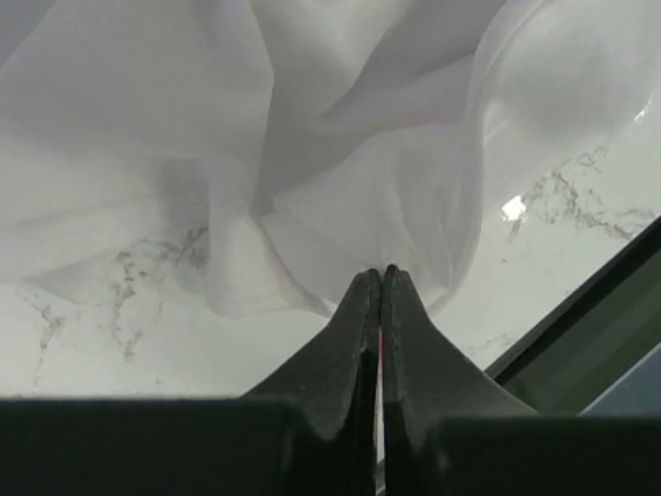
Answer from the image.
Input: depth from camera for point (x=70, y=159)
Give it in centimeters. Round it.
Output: 21 centimeters
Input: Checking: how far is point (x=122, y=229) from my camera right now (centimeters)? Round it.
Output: 24 centimeters
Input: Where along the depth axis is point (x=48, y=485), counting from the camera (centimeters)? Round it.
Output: 3 centimeters
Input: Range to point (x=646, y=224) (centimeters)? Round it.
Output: 41 centimeters
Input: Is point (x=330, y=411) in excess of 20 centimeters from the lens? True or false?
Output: false
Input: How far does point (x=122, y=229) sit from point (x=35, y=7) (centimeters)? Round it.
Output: 8 centimeters
